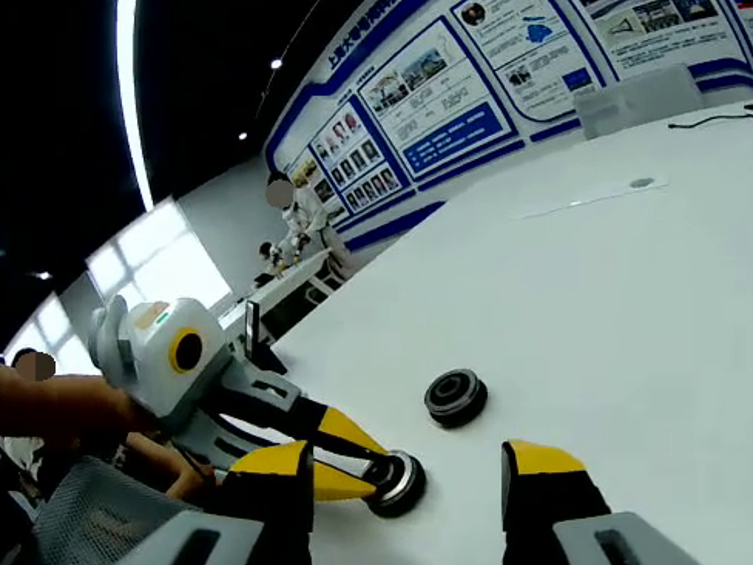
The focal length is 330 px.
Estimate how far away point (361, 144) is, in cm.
300.3
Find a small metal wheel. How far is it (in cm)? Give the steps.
Position in the image: (457, 395)
Edges: (434, 419), (477, 376)
Span in pixels = √((477 - 434)² + (419 - 376)²) = 61 px
Real span ≈ 4.1 cm
Depth = focal length · real span / span in pixels = 330 · 4.1 / 61 = 22.2 cm
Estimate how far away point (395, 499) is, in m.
0.16
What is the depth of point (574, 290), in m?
0.27
